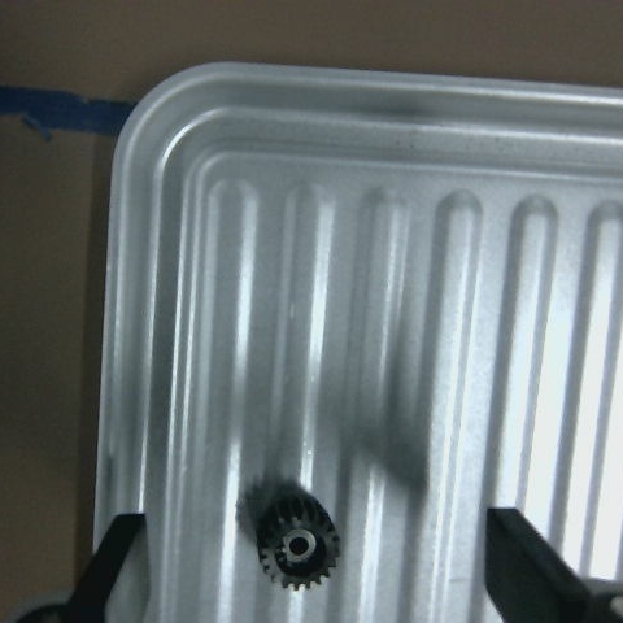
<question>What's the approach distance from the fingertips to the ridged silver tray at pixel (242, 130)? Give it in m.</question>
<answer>I'd say 0.011 m.</answer>
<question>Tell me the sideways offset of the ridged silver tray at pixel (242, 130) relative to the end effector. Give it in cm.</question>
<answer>I'd say 1.9 cm left.</answer>
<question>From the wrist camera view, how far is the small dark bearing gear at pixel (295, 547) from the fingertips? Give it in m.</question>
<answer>Roughly 0.007 m.</answer>
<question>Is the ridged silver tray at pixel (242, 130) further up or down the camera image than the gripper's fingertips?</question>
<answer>In the camera image, the ridged silver tray at pixel (242, 130) appears further up.</answer>
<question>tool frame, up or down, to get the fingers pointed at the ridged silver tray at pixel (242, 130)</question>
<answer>Go up.</answer>
